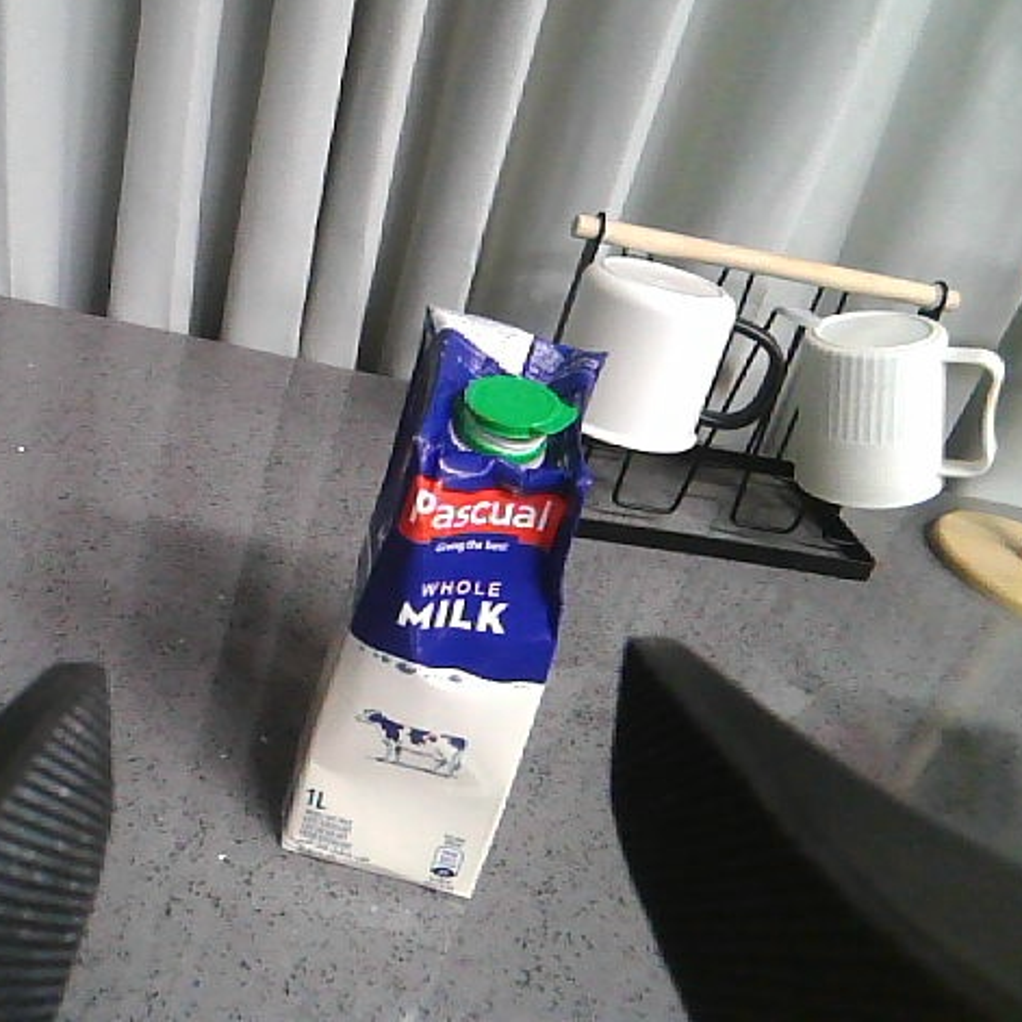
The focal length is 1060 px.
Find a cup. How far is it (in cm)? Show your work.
Location: (660, 317)
Endpoints: (564, 330), (772, 399)
Size in the image = sqrt((772 - 564)**2 + (399 - 330)**2) = 219 px
Actual size ~ 12.8 cm
Depth = focal length * actual size / size in the image = 1060 * 12.8 / 219 = 62.0 cm
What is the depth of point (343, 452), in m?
0.679
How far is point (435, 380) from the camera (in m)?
0.336
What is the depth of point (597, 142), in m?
0.707
